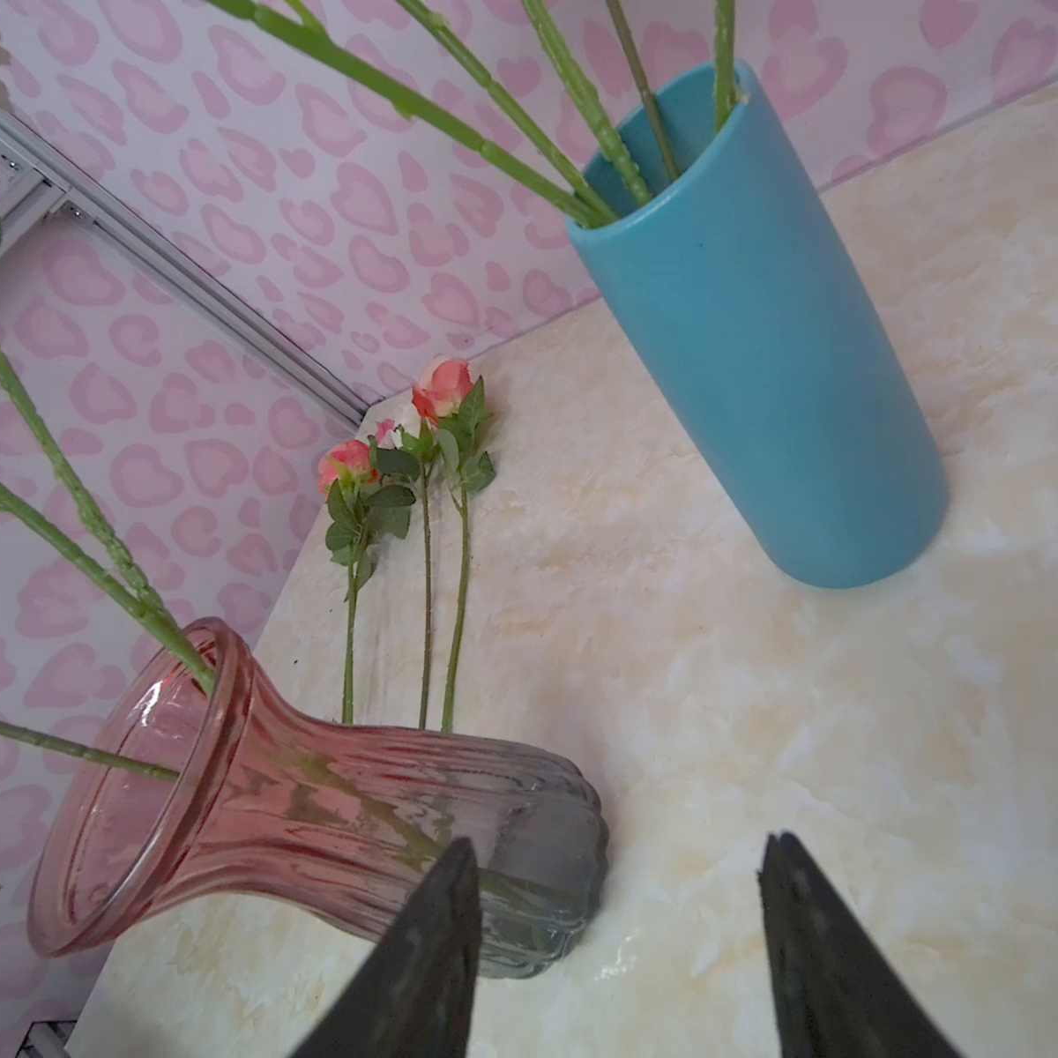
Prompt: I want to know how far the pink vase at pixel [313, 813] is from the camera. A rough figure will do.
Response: 8 in

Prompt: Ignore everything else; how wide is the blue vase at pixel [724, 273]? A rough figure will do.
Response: 3 in

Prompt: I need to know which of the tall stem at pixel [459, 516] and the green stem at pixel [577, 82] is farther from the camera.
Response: the tall stem

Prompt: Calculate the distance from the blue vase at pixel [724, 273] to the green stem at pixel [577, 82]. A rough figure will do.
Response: 3 in

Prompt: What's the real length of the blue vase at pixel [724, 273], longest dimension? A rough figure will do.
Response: 9 in

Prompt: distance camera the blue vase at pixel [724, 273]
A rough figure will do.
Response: 7 in

